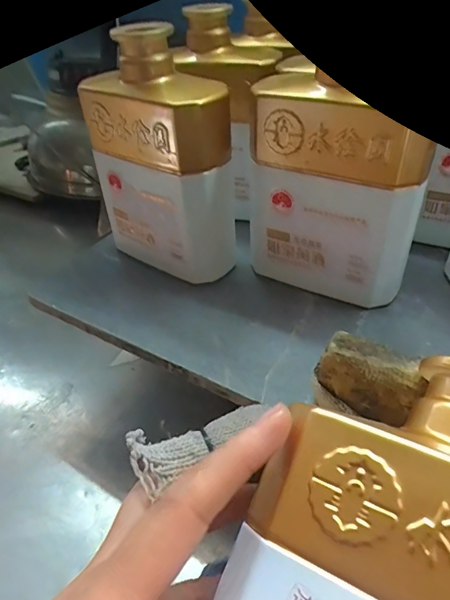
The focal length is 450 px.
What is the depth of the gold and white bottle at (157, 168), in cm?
32.2
